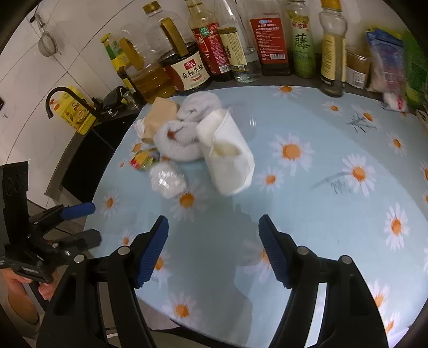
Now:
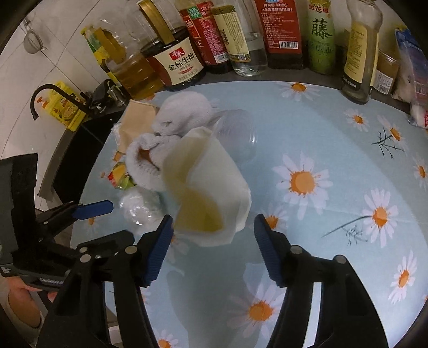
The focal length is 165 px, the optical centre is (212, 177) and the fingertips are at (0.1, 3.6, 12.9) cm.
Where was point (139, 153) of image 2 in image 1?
[167, 134]
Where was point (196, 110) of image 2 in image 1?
[211, 103]
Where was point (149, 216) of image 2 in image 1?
[175, 181]
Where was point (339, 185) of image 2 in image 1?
[320, 152]
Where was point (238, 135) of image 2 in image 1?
[242, 122]
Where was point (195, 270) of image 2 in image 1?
[212, 224]
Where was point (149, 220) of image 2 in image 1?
[174, 184]
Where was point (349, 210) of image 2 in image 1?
[331, 168]
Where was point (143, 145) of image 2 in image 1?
[171, 127]
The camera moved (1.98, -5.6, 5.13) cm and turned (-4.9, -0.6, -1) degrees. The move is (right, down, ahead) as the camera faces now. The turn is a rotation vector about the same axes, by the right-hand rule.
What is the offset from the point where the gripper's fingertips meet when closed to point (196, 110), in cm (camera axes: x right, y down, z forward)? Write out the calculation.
In image 1: (211, 103)
Lens distortion: too large to triangulate
Depth by eye ≈ 16.0 cm
Right of the camera ≈ -1.6 cm
Down from the camera ≈ -6.9 cm
From the fingertips = (right, down, depth) - fingertips = (-1.6, -6.9, 16.0) - (0.1, 3.6, 12.9) = (-1.7, -10.5, 3.1) cm
Between the fingers? no
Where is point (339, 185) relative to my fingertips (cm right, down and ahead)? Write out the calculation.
In image 1: (320, 152)
Lens distortion: too large to triangulate
Depth by eye ≈ 13.3 cm
Right of the camera ≈ 13.2 cm
Down from the camera ≈ 0.8 cm
From the fingertips = (right, down, depth) - fingertips = (13.2, 0.8, 13.3) - (0.1, 3.6, 12.9) = (13.1, -2.8, 0.4) cm
Between the fingers? no
